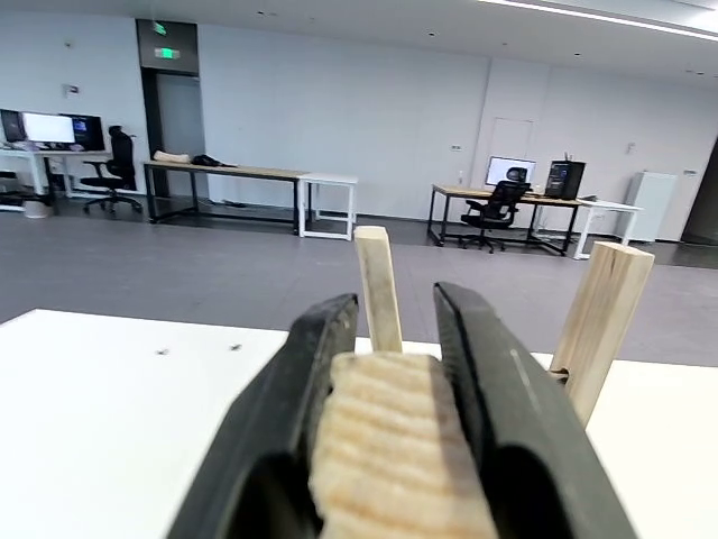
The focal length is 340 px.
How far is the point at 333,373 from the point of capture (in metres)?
0.07

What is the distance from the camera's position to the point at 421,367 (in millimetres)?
76

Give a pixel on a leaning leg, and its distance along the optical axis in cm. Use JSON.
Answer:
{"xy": [393, 450], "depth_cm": 6.4}

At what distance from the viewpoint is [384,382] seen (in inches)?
2.87

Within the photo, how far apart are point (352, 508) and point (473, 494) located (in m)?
0.02

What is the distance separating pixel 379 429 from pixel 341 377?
0.01 meters

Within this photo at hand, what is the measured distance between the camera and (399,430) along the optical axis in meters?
0.07

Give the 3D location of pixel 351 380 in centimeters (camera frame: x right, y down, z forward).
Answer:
(-0.3, 1.9, 7.3)

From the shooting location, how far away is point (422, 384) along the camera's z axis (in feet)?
0.24

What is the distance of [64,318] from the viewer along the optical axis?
0.45 metres

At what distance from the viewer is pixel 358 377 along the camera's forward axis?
0.07 metres

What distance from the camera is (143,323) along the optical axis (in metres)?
0.45

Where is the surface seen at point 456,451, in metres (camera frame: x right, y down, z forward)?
(0.016, 0.030, 0.063)

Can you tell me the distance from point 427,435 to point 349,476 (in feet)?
0.05
